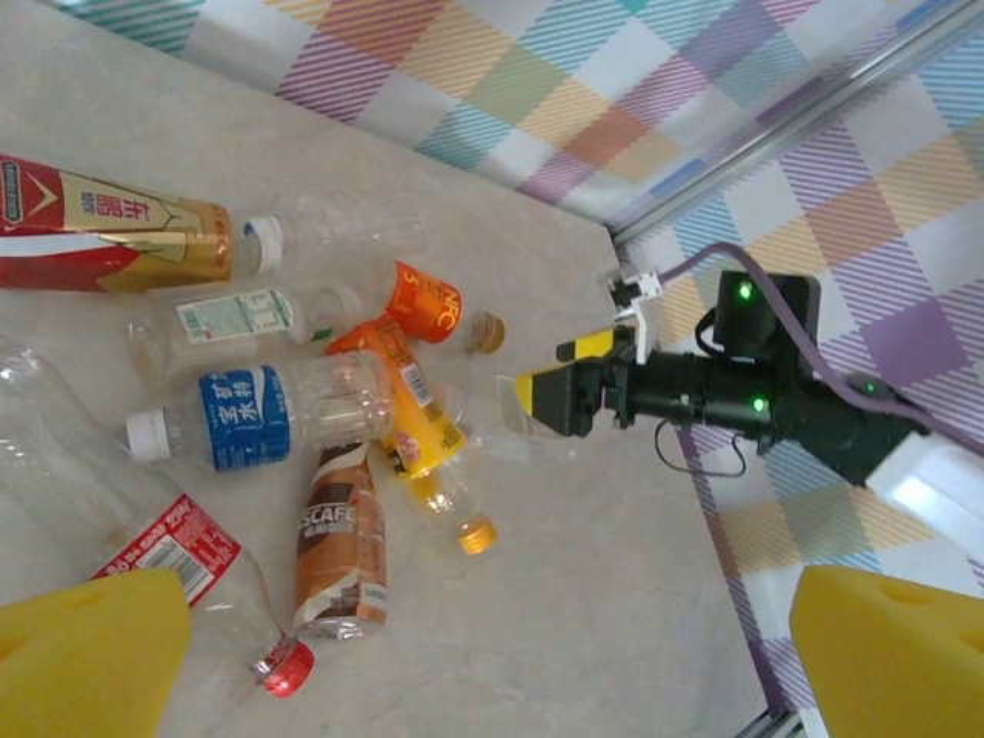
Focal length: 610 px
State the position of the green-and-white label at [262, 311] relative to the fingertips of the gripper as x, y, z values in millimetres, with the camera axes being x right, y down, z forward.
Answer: -149, -75, 313
